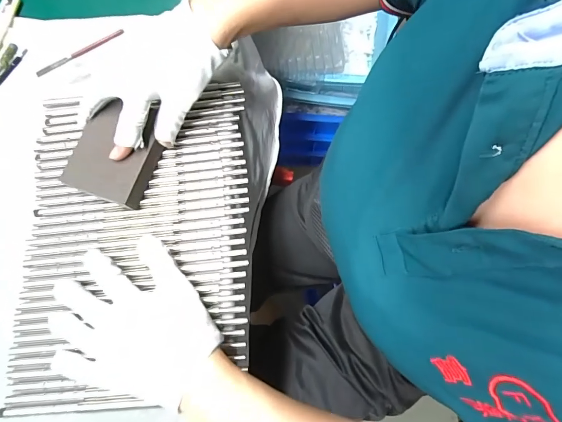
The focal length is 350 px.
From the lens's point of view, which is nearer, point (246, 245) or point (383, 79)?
point (383, 79)

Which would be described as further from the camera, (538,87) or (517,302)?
(517,302)

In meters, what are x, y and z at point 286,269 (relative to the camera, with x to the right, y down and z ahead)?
(0.007, 0.084, 0.501)

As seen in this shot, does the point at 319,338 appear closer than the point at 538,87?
No

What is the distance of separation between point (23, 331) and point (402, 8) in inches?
17.80

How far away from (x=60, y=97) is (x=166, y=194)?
0.164 meters

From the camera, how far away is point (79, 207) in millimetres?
344

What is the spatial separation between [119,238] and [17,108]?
0.188 m

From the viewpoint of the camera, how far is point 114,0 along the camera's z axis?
0.439 m

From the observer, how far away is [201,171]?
35.0 centimetres

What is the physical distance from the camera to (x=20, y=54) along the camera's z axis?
0.386 metres

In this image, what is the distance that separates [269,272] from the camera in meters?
0.492

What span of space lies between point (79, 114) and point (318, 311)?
41.9cm

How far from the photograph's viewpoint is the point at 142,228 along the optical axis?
0.337 metres

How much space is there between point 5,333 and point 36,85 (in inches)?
10.08

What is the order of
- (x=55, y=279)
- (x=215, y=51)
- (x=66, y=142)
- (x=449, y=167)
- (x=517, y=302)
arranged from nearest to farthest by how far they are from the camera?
(x=517, y=302) < (x=449, y=167) < (x=215, y=51) < (x=55, y=279) < (x=66, y=142)

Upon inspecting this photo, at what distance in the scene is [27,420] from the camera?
11.82 inches

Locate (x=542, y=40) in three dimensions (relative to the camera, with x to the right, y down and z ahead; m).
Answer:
(0.103, -0.067, 0.137)

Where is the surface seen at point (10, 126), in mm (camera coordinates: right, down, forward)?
(-284, -89, 366)

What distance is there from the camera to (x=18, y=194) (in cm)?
34.8

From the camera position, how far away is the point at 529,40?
5.48 inches

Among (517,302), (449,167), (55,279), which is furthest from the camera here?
(55,279)

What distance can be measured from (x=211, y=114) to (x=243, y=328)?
218 mm
